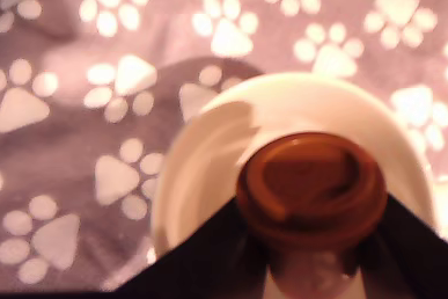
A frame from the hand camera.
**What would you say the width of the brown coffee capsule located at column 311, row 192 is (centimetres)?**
2.7

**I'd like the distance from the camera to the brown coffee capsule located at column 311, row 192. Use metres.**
0.102

